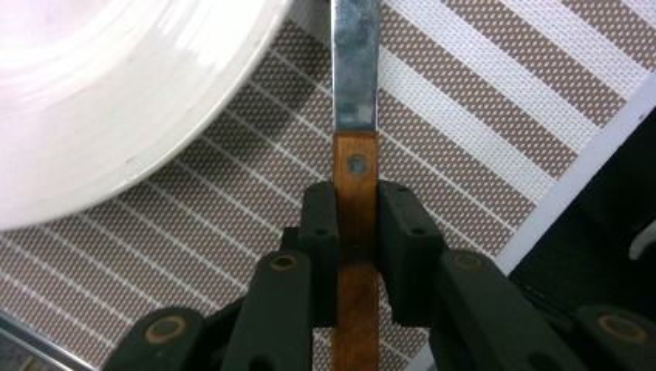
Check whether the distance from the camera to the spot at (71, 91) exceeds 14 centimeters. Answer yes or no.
No
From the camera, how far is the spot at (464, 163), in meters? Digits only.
0.121
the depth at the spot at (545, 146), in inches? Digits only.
4.7
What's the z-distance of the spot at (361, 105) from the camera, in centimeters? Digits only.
8.9
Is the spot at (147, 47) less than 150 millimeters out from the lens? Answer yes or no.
Yes
